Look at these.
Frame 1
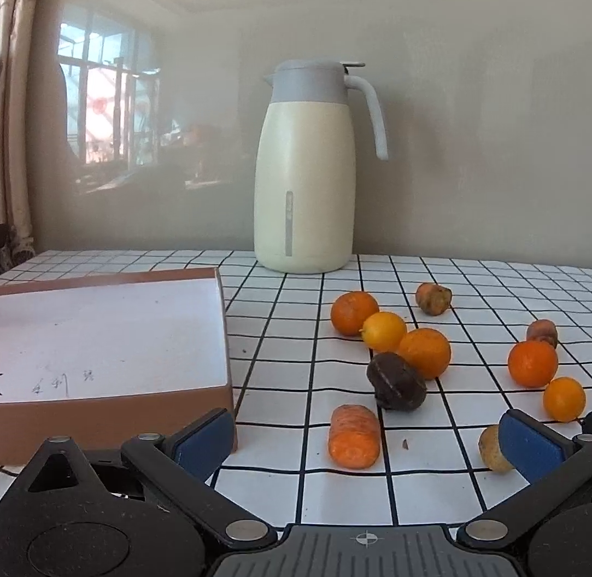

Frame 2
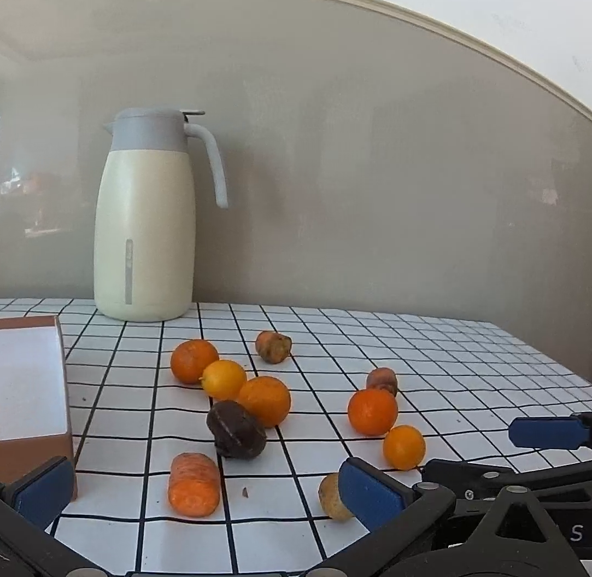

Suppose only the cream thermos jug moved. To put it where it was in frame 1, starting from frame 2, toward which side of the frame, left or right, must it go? right
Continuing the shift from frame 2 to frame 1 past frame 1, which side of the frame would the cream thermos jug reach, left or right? right
